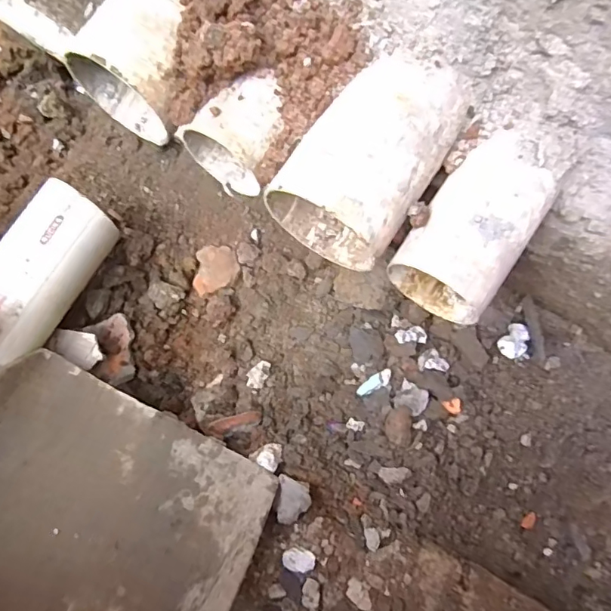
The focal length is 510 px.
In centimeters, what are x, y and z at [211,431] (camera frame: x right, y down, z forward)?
(-11.8, 15.7, 62.2)

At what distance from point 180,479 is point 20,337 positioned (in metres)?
0.275

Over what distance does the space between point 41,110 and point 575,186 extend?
32.50 inches

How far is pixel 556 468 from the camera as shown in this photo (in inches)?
25.25

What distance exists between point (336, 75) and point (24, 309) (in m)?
0.459

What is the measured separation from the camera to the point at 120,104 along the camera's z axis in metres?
0.523

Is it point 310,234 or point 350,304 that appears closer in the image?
point 310,234

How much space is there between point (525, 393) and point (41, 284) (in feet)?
2.017

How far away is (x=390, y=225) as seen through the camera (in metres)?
0.423

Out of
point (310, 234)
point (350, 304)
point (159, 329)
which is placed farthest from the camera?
point (159, 329)

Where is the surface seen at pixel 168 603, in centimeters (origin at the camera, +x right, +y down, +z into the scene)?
(-13.5, 29.3, 48.7)

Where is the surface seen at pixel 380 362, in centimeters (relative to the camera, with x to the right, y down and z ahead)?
(9.0, 6.9, 61.5)

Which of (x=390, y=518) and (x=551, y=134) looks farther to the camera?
(x=390, y=518)

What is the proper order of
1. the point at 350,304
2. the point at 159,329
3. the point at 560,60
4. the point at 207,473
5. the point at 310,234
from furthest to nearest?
the point at 159,329
the point at 350,304
the point at 207,473
the point at 310,234
the point at 560,60

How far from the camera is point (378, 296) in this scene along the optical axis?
2.026ft

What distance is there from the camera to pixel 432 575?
0.508 metres

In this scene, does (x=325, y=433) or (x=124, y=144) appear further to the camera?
(x=124, y=144)

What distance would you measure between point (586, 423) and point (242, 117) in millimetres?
543

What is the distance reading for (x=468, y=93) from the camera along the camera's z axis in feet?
1.444

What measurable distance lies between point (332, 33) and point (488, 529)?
1.809 feet

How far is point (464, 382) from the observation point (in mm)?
621

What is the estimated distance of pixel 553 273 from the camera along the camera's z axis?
557 millimetres

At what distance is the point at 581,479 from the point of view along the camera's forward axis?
64.3cm
